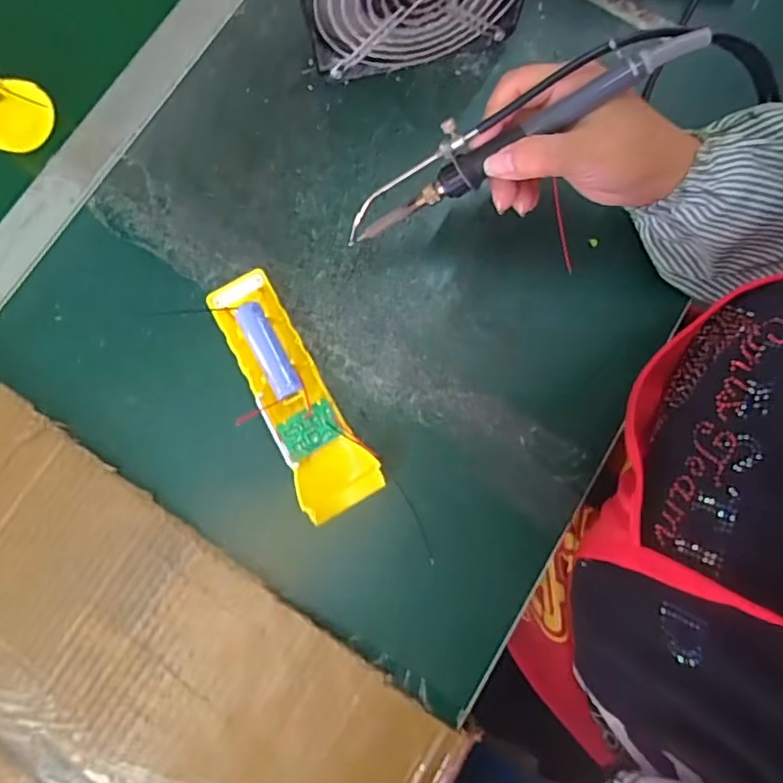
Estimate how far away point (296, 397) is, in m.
0.352
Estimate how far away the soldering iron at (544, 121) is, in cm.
31.5
